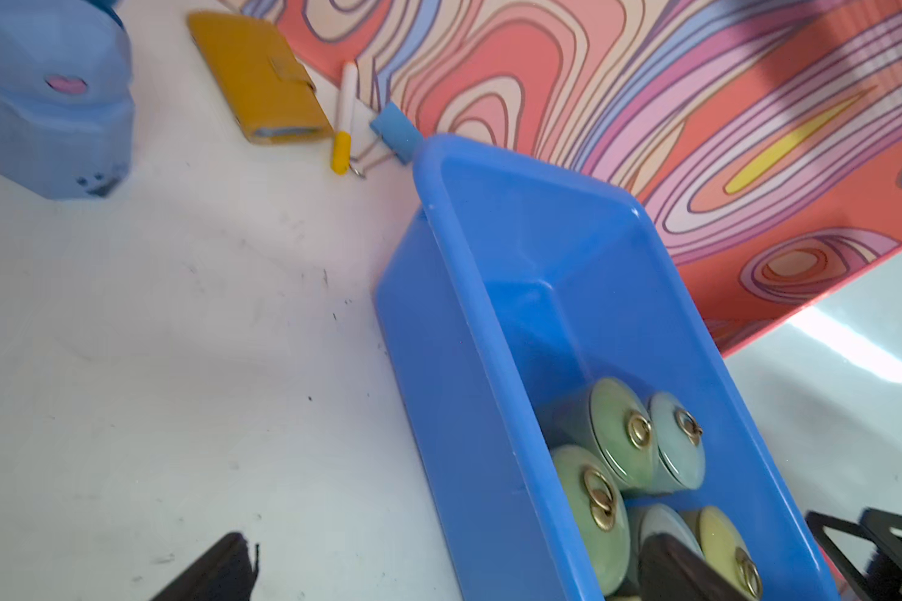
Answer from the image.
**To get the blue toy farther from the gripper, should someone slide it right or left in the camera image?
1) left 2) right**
1)

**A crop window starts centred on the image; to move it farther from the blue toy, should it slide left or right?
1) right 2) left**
1)

